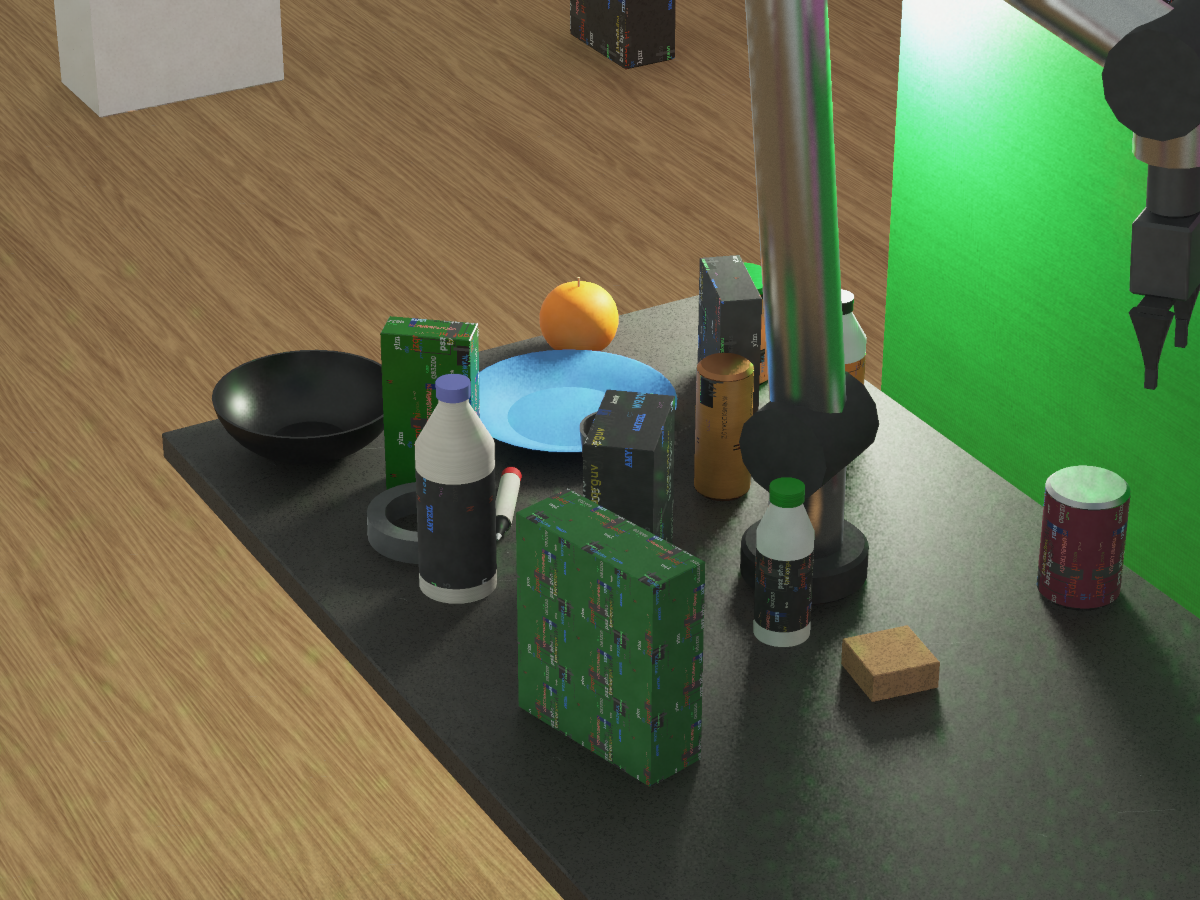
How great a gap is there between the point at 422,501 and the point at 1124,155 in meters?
0.800

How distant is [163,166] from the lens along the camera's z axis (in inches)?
210.01

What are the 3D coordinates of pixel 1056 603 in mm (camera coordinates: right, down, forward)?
(404, 136, 2554)

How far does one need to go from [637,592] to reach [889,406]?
2.319 feet

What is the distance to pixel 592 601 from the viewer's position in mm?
2292

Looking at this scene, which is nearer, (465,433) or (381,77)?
(465,433)

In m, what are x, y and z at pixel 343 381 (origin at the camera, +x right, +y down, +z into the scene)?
(-0.254, -0.068, 2.863)

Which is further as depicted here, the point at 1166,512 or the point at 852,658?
the point at 1166,512

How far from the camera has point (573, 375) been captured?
9.578 ft

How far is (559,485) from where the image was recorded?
2.744 metres

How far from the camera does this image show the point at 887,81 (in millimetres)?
5704

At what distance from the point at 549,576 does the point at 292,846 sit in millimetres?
1315

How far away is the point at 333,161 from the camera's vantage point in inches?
210.86

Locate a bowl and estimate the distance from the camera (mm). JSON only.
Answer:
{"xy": [302, 405], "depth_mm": 2859}

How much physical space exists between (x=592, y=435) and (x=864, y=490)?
0.365m

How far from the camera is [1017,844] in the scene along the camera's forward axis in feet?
7.402

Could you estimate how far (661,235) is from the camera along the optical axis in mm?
5076

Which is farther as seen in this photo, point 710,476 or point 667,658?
point 710,476
